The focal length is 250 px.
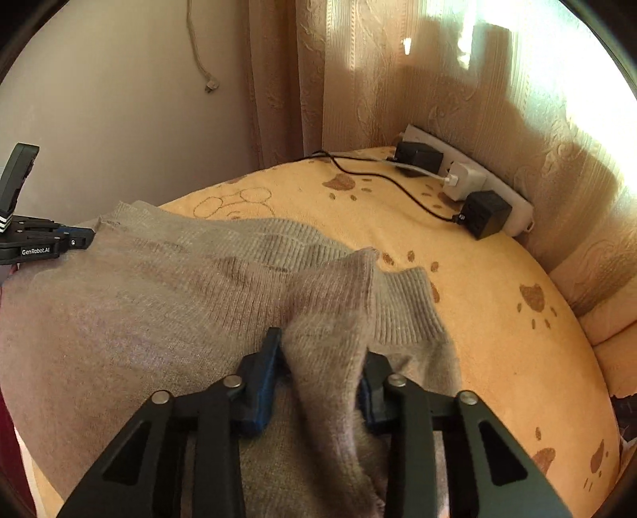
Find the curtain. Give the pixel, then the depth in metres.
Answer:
[358,80], 0.301 metres

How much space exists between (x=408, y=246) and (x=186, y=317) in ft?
0.650

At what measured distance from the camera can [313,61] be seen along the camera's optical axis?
1.206 ft

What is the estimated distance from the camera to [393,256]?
21.6 centimetres

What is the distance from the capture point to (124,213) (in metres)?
0.207

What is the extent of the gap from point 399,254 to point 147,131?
903mm

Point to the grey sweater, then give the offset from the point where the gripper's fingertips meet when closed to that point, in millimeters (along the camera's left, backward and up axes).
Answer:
(159, 311), offset (93, 4, 13)

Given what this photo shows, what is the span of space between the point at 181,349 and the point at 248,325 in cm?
4.0

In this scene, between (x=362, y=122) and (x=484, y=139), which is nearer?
(x=484, y=139)

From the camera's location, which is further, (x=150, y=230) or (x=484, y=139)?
(x=484, y=139)

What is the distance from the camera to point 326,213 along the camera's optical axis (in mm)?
255

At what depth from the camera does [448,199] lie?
27.9 centimetres

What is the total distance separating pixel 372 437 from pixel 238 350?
0.080 m

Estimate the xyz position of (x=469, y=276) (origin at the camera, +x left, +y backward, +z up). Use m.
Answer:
(-0.150, -0.200, -0.005)

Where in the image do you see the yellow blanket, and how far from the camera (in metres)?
(498, 339), 0.158 metres

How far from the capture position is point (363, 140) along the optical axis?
400 millimetres

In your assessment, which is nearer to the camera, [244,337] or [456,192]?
[244,337]

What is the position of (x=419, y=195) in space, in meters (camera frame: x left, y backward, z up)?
(-0.135, -0.280, 0.096)

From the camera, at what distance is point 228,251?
6.86 inches

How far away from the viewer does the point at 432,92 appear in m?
0.271

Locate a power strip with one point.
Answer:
[520, 208]
